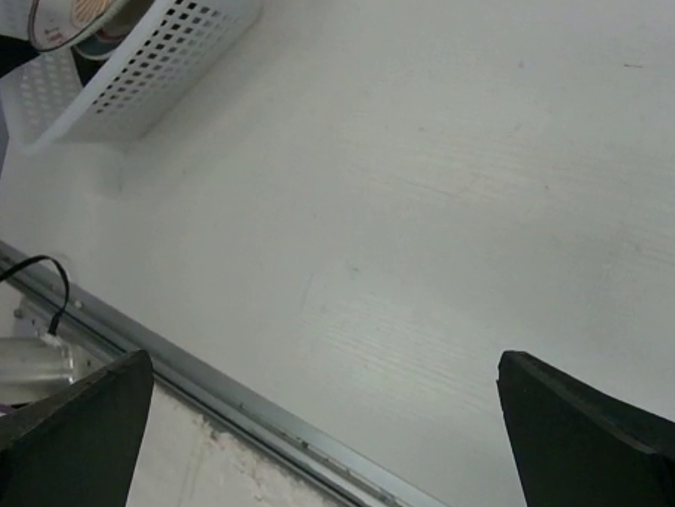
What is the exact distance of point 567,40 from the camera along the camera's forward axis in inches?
13.23

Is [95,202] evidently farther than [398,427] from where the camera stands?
Yes

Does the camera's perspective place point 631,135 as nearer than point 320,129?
Yes

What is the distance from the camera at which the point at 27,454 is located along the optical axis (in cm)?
8.7

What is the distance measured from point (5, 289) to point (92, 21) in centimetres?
34.6

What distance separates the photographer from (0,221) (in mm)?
717

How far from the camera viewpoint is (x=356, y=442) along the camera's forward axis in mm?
386

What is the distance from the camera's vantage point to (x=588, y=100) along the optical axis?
0.326 m

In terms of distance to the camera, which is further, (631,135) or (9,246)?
(9,246)

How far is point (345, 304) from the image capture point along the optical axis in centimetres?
40.3

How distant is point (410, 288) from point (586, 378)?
0.386ft

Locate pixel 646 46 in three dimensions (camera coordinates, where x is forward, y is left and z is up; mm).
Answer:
(312, -163, 109)

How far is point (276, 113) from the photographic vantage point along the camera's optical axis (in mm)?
463

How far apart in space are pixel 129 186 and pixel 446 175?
0.335 metres

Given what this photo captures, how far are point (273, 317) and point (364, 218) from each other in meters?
0.107

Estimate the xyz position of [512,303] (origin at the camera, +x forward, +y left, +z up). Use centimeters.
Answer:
(33.6, -10.1, -2.9)

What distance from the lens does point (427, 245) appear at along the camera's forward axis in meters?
0.373
